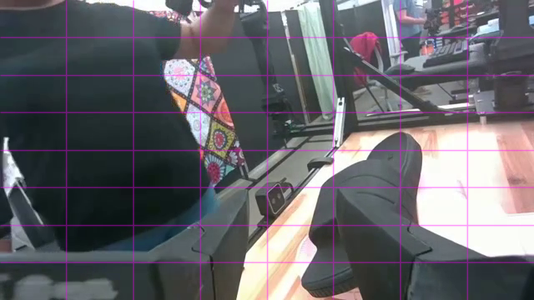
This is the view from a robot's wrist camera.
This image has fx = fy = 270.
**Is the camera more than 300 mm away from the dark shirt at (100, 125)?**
yes

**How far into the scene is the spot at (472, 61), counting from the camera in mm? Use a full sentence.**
The spot at (472, 61) lies at roughly 957 mm from the camera.

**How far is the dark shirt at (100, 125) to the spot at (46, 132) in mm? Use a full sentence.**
Between the dark shirt at (100, 125) and the spot at (46, 132), the distance is 79 mm.

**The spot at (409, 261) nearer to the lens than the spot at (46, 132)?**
yes

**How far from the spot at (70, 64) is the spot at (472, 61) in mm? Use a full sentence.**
A string stretched from the spot at (472, 61) to the spot at (70, 64) would measure 1190 mm.

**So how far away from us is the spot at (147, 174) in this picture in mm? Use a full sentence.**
The spot at (147, 174) sits 518 mm from the camera.

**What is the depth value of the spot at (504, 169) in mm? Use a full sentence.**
The depth of the spot at (504, 169) is 427 mm.

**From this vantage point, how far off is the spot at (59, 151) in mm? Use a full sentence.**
The photo places the spot at (59, 151) at a depth of 448 mm.

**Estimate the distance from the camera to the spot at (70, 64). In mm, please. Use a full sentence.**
The camera depth at the spot at (70, 64) is 446 mm.

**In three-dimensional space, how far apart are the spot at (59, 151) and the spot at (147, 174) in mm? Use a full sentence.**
The direct distance between the spot at (59, 151) and the spot at (147, 174) works out to 144 mm.

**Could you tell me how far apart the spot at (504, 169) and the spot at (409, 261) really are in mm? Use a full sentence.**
Between the spot at (504, 169) and the spot at (409, 261), the distance is 503 mm.

